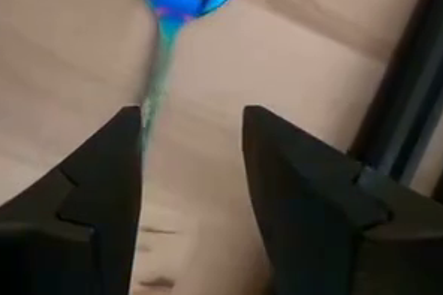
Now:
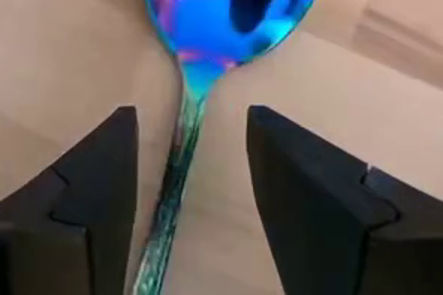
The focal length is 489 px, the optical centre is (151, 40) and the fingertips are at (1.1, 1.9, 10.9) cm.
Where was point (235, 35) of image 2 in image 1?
[195, 2]
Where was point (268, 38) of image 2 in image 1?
[215, 4]
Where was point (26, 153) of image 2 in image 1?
[63, 76]
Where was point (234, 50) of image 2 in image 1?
[192, 11]
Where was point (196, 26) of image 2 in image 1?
out of view
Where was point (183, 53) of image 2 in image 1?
[160, 12]
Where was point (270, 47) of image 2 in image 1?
[215, 9]
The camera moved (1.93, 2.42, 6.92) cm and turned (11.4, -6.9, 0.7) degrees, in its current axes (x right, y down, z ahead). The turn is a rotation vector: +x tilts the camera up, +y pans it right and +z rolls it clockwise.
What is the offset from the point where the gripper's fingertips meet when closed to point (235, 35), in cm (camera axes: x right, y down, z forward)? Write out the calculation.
In image 1: (195, 2)
Lens distortion: small
Without the rotation = (195, 2) rotated by (-11.4, 6.9, -0.7) degrees = (256, 99)
Parallax in y = 99 - 35 = 64 px
Pixels from centre = 99 - 40 = 59 px
Depth = (focal length * move down - pixels from centre * move ahead) / parallax = (489 * 2.42 - 59 * 6.92) / 64 = (1183.38 - 408.28) / 64 = 775.1 / 64 = 12.1 cm
Right of the camera = (x - centre x) * depth / focal length = (235 - 151) * 12.1 / 489 = 2.1 cm
Down from the camera = (y - centre y) * depth / focal length = (35 - 40) * 12.1 / 489 = -0.1 cm
Offset = (right, down, depth) - fingertips = (2.1, -0.1, 12.1) - (1.1, 1.9, 10.9) = (1.0, -2.0, 1.2) cm
Between the fingers? no
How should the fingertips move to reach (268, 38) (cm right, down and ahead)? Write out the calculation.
In image 1: (215, 4)
Lens distortion: small
Without the rotation = (215, 4) rotated by (-11.4, 6.9, -0.7) degrees = (277, 101)
Parallax in y = 101 - 38 = 63 px
Pixels from centre = 101 - 40 = 61 px
Depth = (focal length * move down - pixels from centre * move ahead) / parallax = (489 * 2.42 - 61 * 6.92) / 63 = (1183.38 - 422.12) / 63 = 761.26 / 63 = 12.1 cm
Right of the camera = (x - centre x) * depth / focal length = (268 - 151) * 12.1 / 489 = 2.9 cm
Down from the camera = (y - centre y) * depth / focal length = (38 - 40) * 12.1 / 489 = 0.0 cm
Offset = (right, down, depth) - fingertips = (2.9, 0.0, 12.1) - (1.1, 1.9, 10.9) = (1.8, -1.9, 1.2) cm
Between the fingers? no
